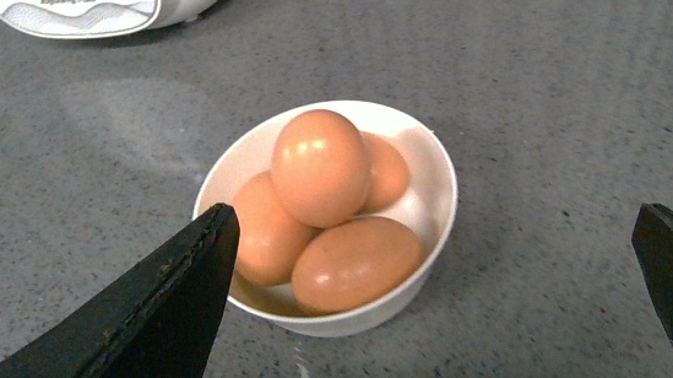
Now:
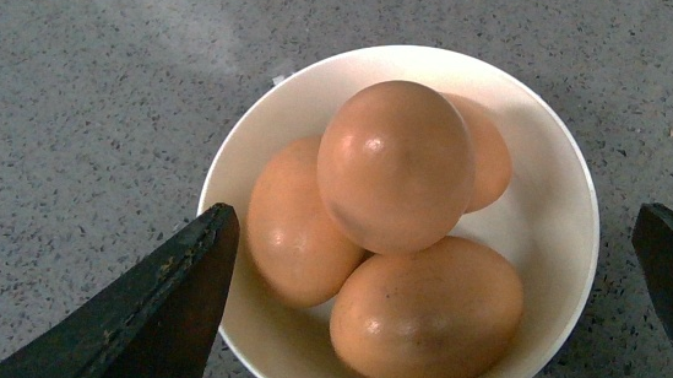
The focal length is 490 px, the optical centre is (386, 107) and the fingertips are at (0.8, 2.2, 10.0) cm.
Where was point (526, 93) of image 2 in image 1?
[409, 120]
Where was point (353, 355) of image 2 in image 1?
[307, 295]
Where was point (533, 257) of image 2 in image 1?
[431, 230]
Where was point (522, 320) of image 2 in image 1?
[419, 262]
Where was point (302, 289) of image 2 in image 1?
[270, 266]
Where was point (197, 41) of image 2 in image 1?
[174, 129]
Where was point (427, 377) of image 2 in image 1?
[355, 297]
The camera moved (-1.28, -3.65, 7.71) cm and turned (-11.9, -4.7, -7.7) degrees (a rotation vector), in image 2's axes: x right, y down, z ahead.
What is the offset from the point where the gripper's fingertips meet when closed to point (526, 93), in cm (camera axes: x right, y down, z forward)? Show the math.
Match in image 1: (409, 120)
Lens distortion: small
Corrected for the turn = (409, 120) rotated by (11.9, 4.7, 7.7) degrees = (455, 23)
Shift in x = 455 - 526 = -71 px
Pixels from centre = 455 - 386 = 69 px
Depth = (focal length × move right - pixels from centre × move ahead) / shift = (490 × (-1.28) - 69 × 7.71) / (-71) = (-627.2 - 531.99) / (-71) = -1159.19 / (-71) = 16.3 cm
Right of the camera = (x - centre x) × depth / focal length = (526 - 386) × 16.3 / 490 = 4.7 cm
Down from the camera = (y - centre y) × depth / focal length = (93 - 107) × 16.3 / 490 = -0.5 cm
Offset = (right, down, depth) - fingertips = (4.7, -0.5, 16.3) - (0.8, 2.2, 10.0) = (3.9, -2.7, 6.3) cm
Would closing now pinch that exact spot? no
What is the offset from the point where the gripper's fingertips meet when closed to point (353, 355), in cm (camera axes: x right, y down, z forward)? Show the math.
Match in image 1: (307, 295)
Lens distortion: small
Corrected for the turn = (307, 295) rotated by (11.9, 4.7, 7.7) degrees = (335, 176)
Shift in y = 176 - 355 = -179 px
Pixels from centre = 176 - 107 = 69 px
Depth = (focal length × move down - pixels from centre × move ahead) / shift = (490 × (-3.65) - 69 × 7.71) / (-179) = (-1788.5 - 531.99) / (-179) = -2320.49 / (-179) = 13.0 cm
Right of the camera = (x - centre x) × depth / focal length = (353 - 386) × 13.0 / 490 = -0.9 cm
Down from the camera = (y - centre y) × depth / focal length = (355 - 107) × 13.0 / 490 = 6.6 cm
Offset = (right, down, depth) - fingertips = (-0.9, 6.6, 13.0) - (0.8, 2.2, 10.0) = (-1.7, 4.4, 3.0) cm
Would closing now pinch that exact spot? no
